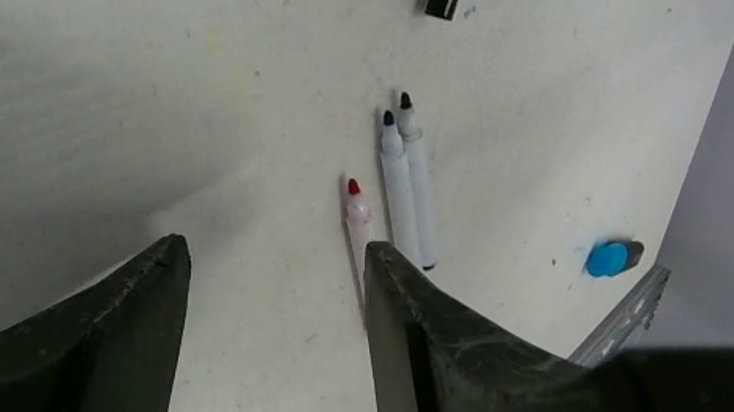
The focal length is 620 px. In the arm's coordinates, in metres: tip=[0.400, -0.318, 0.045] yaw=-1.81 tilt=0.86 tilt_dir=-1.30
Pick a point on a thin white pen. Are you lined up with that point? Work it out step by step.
Thin white pen: pixel (411, 130)
Where the gripper would land if lowered vertically: (206, 214)
Gap right in the image ≈ 0.079 m
Gap up in the image ≈ 0.003 m
Image right, in the arm's axes = (cos(yaw), sin(yaw)) = (cos(-1.81), sin(-1.81)) = (-0.237, -0.972)
Image up, in the arm's axes = (-sin(yaw), cos(yaw)) = (0.972, -0.237)
Move = gap right × image right + gap up × image up = 0.079 × (-0.237, -0.972) + 0.003 × (0.972, -0.237) = (-0.016, -0.077) m
Goal = tip + move = (0.400, -0.318) + (-0.016, -0.077) = (0.384, -0.395) m
Distance to move = √((-0.016)² + (-0.077)²) = 0.079 m
Lined up (within 0.02 m)? 0.079 ≥ 0.02, so no
